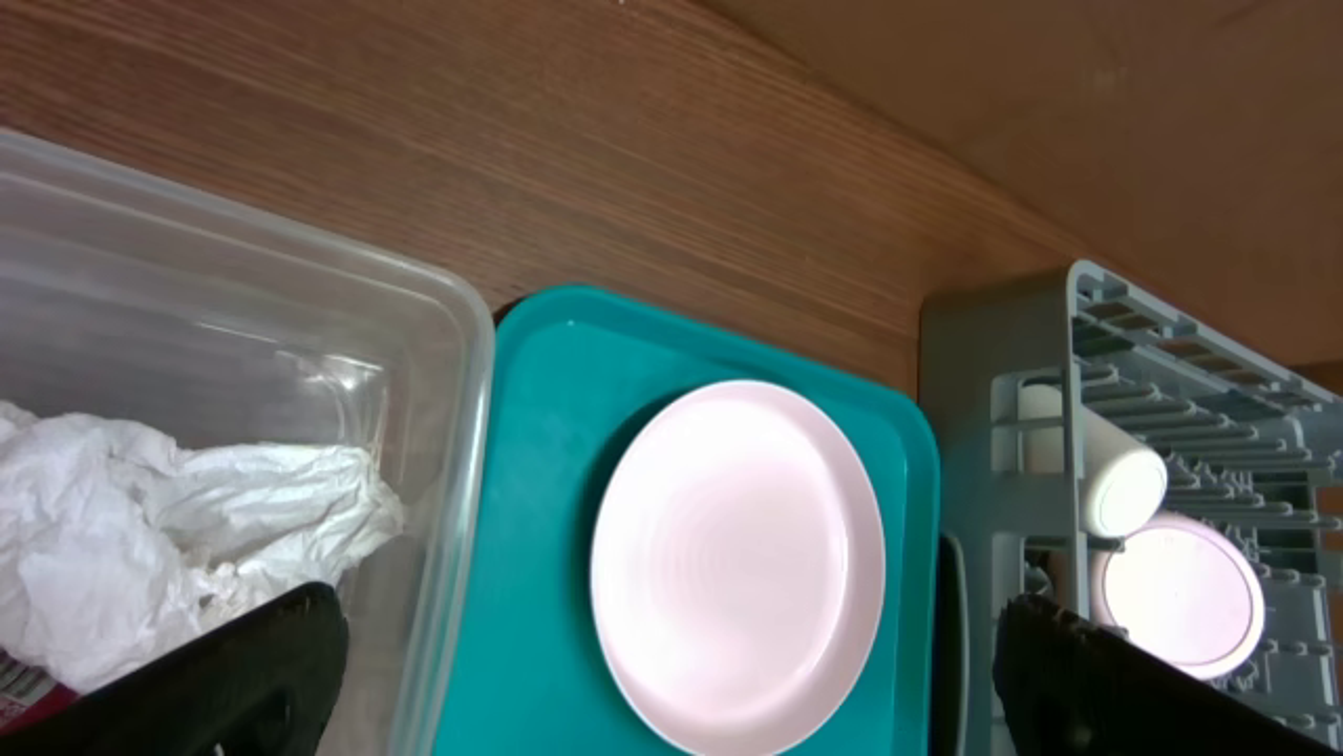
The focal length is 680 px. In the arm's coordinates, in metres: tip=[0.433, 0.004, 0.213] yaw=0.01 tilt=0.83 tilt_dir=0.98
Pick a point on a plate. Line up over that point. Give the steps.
Plate: pixel (739, 553)
Where the gripper would land: (449, 566)
Gap right in the image ≈ 0.178 m
Gap up in the image ≈ -0.004 m
Image right, in the arm's axes = (cos(yaw), sin(yaw)) = (cos(0.01), sin(0.01)) = (1.000, 0.010)
Image up, in the arm's axes = (-sin(yaw), cos(yaw)) = (-0.010, 1.000)
Move = gap right · image right + gap up · image up = 0.178 · (1.000, 0.010) + (-0.004) · (-0.010, 1.000) = (0.178, -0.002) m
New position = tip + move = (0.433, 0.004) + (0.178, -0.002) = (0.611, 0.002) m
Distance to move = √(0.178² + (-0.002)²) = 0.178 m
Lined up to begin with (within 0.02 m)? 0.178 ≥ 0.02, so no
